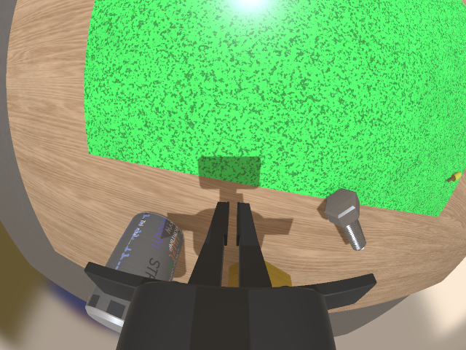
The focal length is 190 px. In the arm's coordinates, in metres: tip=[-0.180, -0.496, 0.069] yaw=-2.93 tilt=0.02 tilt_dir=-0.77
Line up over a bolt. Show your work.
Bolt: pixel (346, 214)
Going straight down, the gripper lands at: (235, 168)
Offset right in the picture ≈ 0.099 m
Offset up in the picture ≈ -0.022 m
Picture right, in the arm's axes = (cos(yaw), sin(yaw)) = (cos(-2.93), sin(-2.93)) = (-0.978, -0.210)
Picture up, in the arm's axes = (-sin(yaw), cos(yaw)) = (0.210, -0.978)
Move = offset right × picture right + offset up × picture up = 0.099 × (-0.978, -0.210) + (-0.022) × (0.210, -0.978) = (-0.101, 0.001) m
New position = tip + move = (-0.180, -0.496) + (-0.101, 0.001) = (-0.281, -0.495) m
Length of the move = √((-0.101)² + 0.001²) = 0.101 m
Lined up already (within 0.02 m)? 0.101 ≥ 0.02, so no
